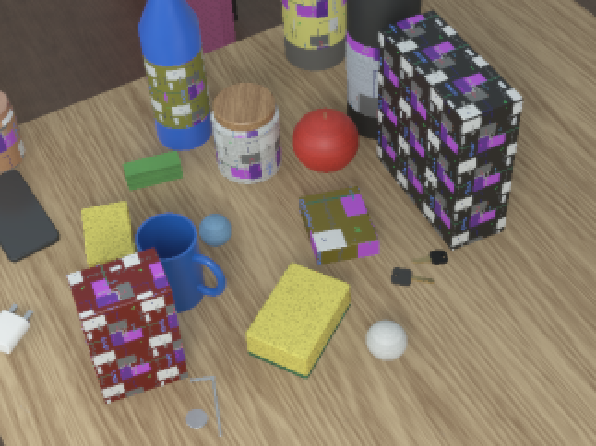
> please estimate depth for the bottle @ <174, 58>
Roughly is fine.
131 cm
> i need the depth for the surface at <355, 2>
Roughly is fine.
128 cm
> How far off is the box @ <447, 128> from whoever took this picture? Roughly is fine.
119 cm
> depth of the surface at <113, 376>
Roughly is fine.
114 cm
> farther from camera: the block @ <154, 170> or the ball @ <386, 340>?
The block
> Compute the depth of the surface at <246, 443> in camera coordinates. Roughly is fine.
114 cm
